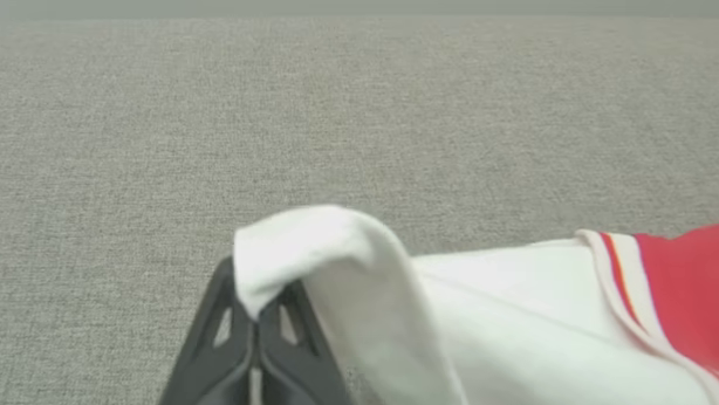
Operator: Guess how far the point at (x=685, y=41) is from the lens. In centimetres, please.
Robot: 43.3
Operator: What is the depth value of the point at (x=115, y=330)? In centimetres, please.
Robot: 18.7
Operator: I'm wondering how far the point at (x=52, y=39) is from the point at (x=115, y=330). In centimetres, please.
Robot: 27.0
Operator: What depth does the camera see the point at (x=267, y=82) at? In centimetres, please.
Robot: 32.4
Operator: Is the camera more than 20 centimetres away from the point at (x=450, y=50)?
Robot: Yes
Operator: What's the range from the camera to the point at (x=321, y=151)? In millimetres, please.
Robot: 275
